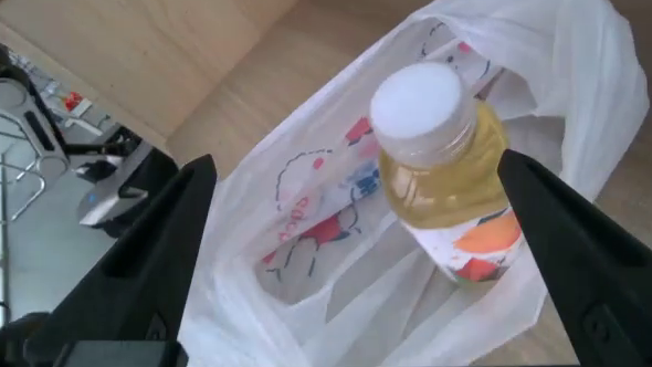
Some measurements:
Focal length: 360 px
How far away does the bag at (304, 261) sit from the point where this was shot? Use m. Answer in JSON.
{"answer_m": 0.305}
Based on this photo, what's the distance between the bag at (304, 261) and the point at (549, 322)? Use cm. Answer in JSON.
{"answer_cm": 17.8}
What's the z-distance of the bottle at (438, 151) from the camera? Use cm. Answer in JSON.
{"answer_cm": 13.9}
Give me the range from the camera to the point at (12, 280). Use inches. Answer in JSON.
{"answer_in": 72.7}
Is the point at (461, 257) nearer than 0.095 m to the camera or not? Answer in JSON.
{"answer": false}
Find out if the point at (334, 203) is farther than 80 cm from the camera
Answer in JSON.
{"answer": false}
